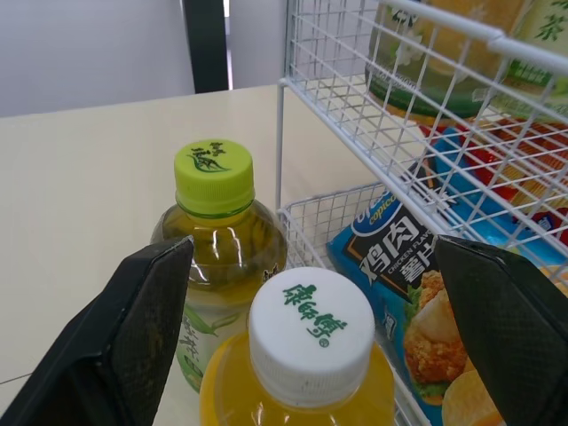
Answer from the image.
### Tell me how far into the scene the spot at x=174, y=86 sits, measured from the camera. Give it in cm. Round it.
~68 centimeters

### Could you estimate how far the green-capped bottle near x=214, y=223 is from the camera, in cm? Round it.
~14 centimeters

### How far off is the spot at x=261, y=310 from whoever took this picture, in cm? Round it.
~8 centimeters

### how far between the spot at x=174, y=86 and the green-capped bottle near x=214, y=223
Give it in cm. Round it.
~63 centimeters

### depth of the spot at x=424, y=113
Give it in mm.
~157 millimeters

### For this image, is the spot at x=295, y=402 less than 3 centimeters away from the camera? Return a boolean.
false

